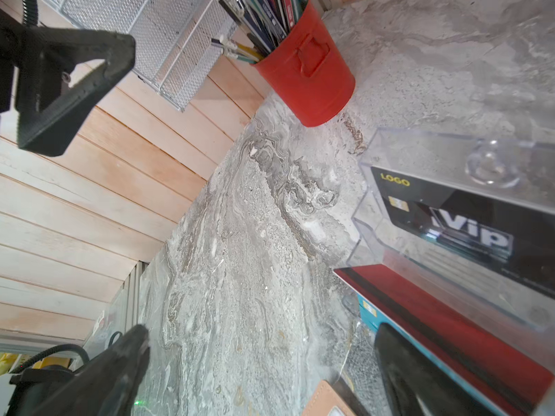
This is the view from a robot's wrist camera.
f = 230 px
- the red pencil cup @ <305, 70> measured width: 11.1 centimeters.
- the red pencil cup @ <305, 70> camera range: 27.8 centimeters.
